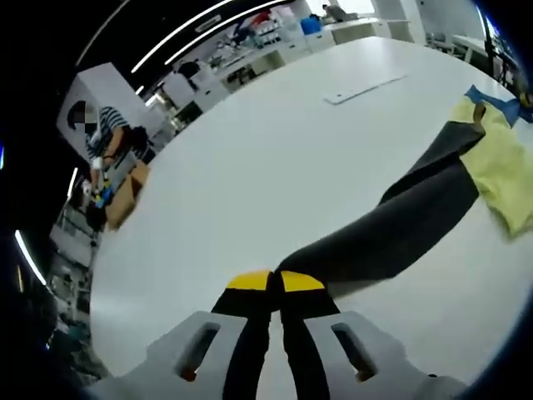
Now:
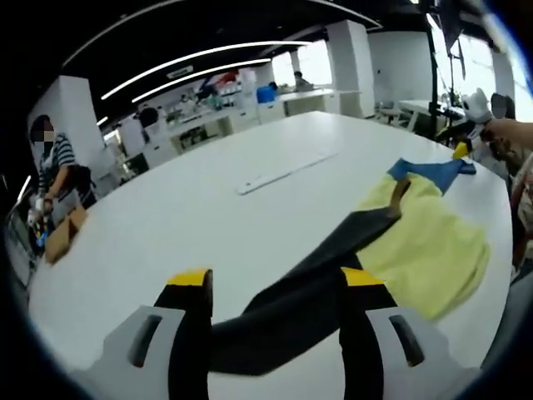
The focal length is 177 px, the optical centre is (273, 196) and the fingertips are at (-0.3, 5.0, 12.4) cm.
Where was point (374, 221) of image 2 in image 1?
[467, 132]
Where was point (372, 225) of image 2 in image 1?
[467, 134]
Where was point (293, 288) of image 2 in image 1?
[418, 183]
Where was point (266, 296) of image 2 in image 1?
[393, 192]
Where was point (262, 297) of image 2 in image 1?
[391, 193]
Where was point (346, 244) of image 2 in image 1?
[451, 147]
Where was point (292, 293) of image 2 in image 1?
[420, 183]
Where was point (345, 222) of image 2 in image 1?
[444, 129]
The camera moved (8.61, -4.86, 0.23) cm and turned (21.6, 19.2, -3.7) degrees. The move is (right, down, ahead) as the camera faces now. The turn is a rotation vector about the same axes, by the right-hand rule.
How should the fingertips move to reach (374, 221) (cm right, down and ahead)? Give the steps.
Match in image 1: (467, 132)
Lens distortion: too large to triangulate
Depth ≈ 23.5 cm
Right of the camera ≈ 15.2 cm
Down from the camera ≈ 3.8 cm
From the fingertips = (right, down, depth) - fingertips = (15.2, 3.8, 23.5) - (-0.3, 5.0, 12.4) = (15.5, -1.2, 11.1) cm
Between the fingers? no
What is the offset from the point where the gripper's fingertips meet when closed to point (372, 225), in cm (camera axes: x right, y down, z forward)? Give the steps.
Match in image 1: (467, 134)
Lens distortion: too large to triangulate
Depth ≈ 23.0 cm
Right of the camera ≈ 14.5 cm
Down from the camera ≈ 4.2 cm
From the fingertips = (right, down, depth) - fingertips = (14.5, 4.2, 23.0) - (-0.3, 5.0, 12.4) = (14.8, -0.8, 10.6) cm
Between the fingers? no
